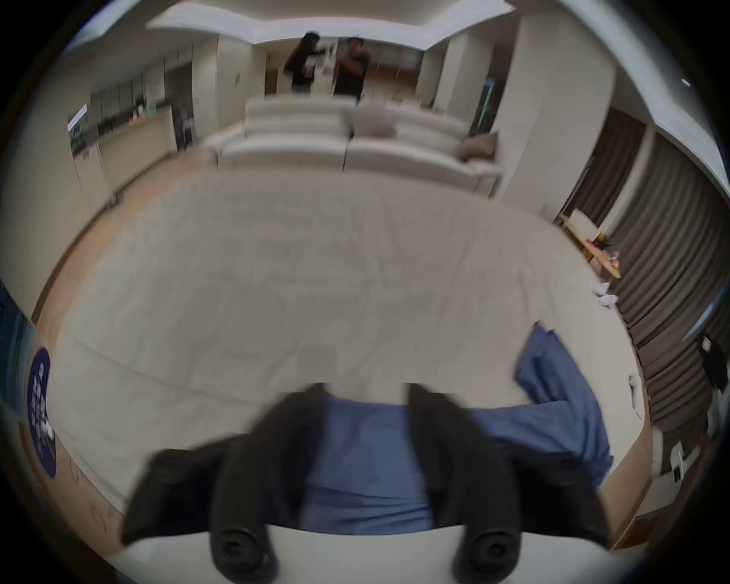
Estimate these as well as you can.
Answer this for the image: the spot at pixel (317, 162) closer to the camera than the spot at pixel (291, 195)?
Nope.
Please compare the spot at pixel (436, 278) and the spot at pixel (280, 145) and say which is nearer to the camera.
spot at pixel (436, 278)
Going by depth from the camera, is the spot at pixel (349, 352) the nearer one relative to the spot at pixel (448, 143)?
Yep.
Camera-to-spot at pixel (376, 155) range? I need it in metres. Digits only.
1.49
